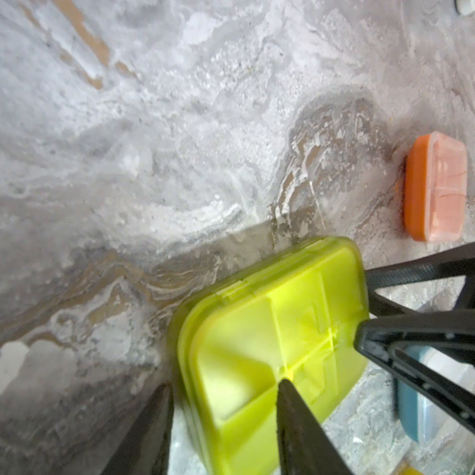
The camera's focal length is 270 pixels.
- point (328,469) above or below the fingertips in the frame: below
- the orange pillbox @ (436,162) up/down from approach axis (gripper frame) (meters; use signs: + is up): 0.051
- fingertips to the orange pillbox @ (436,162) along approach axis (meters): 0.116
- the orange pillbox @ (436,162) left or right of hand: right
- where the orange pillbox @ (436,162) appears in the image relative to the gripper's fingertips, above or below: above
